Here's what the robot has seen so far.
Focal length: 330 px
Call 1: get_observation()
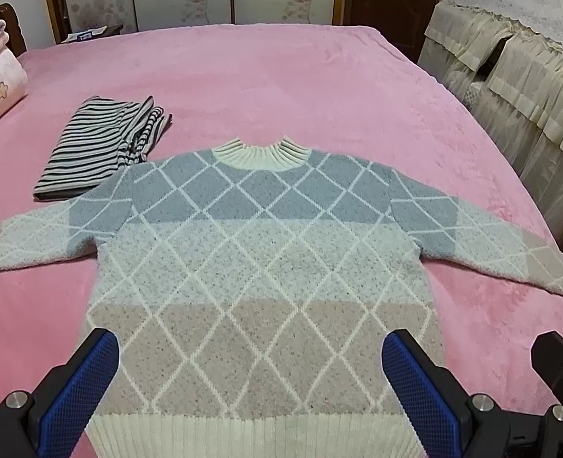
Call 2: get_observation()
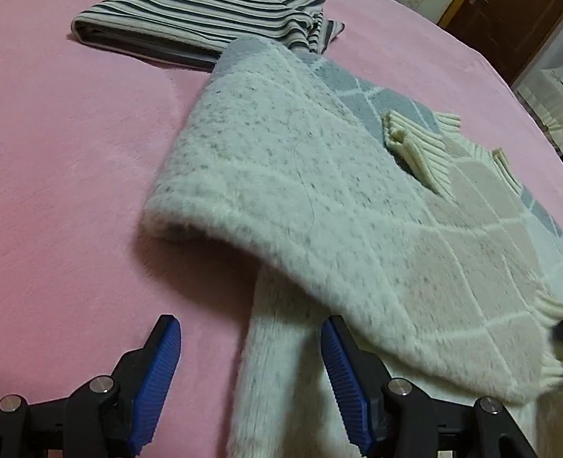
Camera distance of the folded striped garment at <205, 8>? 25.0 cm or so.
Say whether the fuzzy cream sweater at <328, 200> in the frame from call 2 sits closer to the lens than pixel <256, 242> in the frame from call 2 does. No.
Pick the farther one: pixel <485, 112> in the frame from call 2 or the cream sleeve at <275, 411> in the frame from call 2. It would be pixel <485, 112> in the frame from call 2.
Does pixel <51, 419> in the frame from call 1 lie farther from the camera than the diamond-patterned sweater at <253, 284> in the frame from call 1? No.
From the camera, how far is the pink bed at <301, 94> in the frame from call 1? Depth: 78.5 cm.
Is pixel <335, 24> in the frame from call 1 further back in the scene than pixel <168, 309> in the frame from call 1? Yes.
